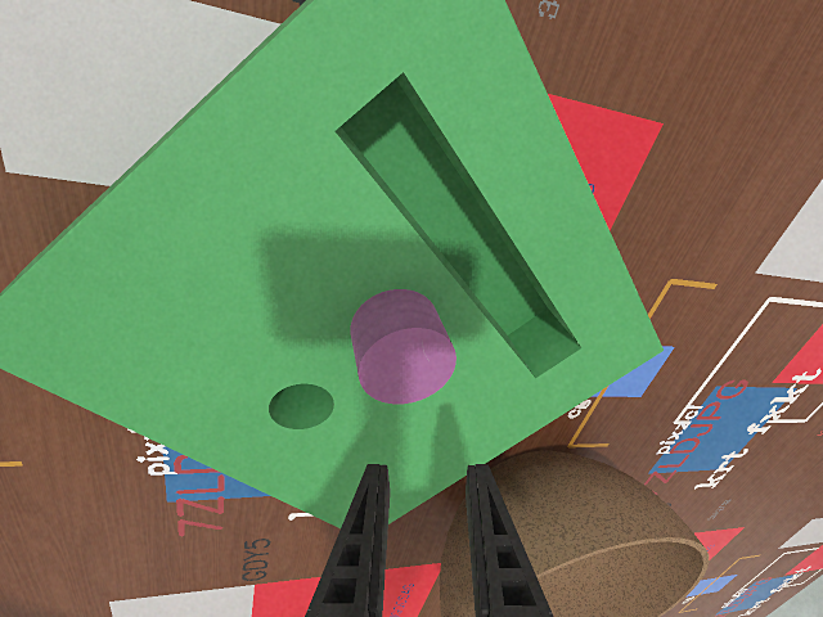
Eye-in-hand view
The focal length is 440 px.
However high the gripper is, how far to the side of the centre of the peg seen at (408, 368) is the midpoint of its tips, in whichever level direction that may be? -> About 1cm
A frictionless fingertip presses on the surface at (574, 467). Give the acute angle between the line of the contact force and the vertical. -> About 62°
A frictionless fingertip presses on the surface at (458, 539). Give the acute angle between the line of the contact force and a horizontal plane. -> About 22°
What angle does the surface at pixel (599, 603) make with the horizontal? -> About 82°
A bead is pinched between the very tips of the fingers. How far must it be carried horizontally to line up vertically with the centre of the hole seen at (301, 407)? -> About 4cm
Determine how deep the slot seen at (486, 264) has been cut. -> About 3cm
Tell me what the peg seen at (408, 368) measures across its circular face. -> About 3cm
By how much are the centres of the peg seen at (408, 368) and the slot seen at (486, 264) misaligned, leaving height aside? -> About 4cm
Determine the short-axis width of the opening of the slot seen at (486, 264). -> About 2cm
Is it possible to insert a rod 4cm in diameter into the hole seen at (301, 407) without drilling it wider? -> No
